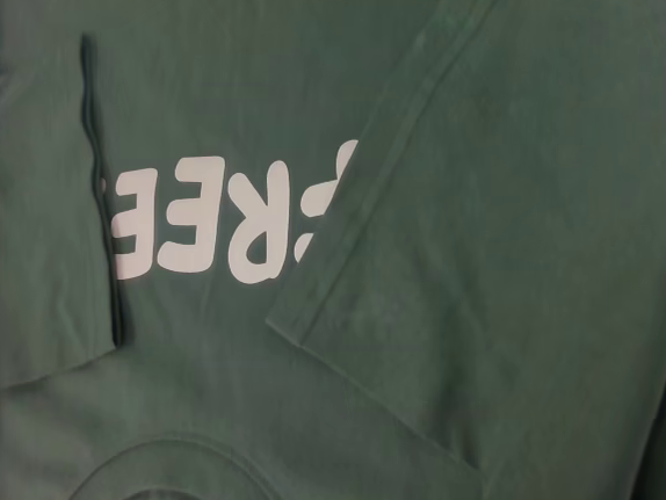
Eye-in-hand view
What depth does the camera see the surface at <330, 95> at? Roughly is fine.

28 cm

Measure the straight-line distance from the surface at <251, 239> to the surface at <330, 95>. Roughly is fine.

7 cm

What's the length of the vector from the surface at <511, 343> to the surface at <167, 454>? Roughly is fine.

16 cm

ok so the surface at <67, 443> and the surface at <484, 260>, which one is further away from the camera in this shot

the surface at <67, 443>

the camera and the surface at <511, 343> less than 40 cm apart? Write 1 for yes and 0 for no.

1

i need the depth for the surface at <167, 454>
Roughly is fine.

30 cm

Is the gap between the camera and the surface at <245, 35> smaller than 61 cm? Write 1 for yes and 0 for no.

1

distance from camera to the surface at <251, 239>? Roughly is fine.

29 cm

